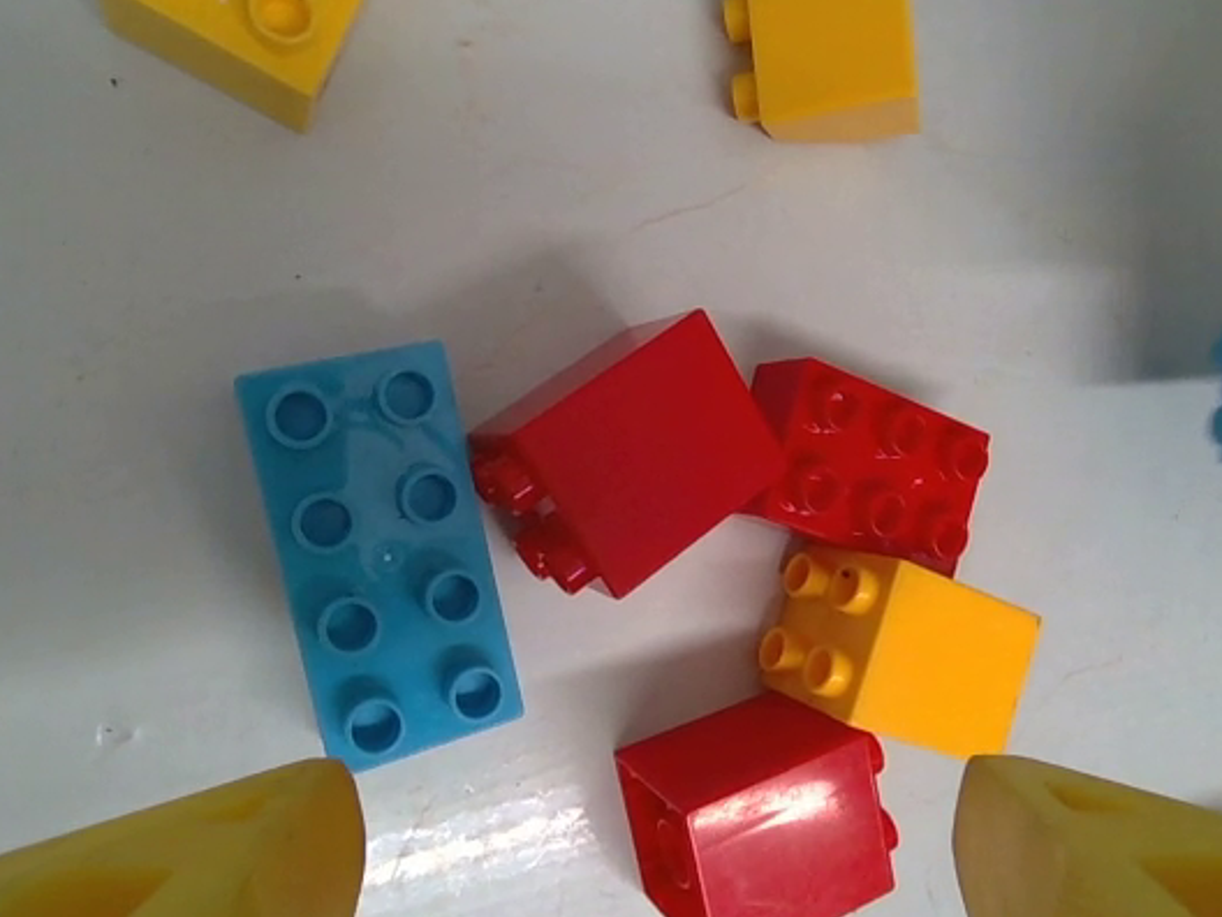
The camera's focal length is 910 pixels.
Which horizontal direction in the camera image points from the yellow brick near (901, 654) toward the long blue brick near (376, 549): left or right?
left
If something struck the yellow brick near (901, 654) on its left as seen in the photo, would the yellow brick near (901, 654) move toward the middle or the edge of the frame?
the edge
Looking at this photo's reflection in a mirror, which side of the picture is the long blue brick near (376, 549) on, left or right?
right
